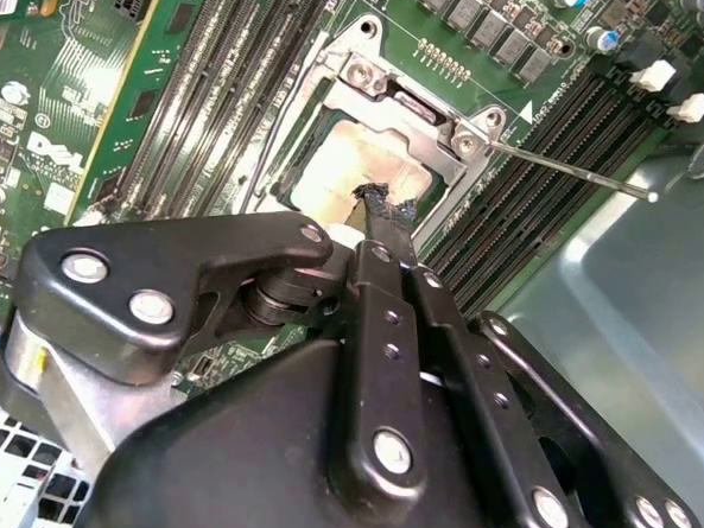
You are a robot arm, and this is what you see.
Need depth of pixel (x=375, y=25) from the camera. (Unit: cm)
15 cm

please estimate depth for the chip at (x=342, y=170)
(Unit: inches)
7 in

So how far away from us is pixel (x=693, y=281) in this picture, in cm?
15 cm

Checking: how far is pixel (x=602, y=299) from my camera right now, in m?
0.18 m

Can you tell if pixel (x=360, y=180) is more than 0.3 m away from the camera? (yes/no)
no

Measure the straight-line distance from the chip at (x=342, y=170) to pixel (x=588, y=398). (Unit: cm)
12 cm

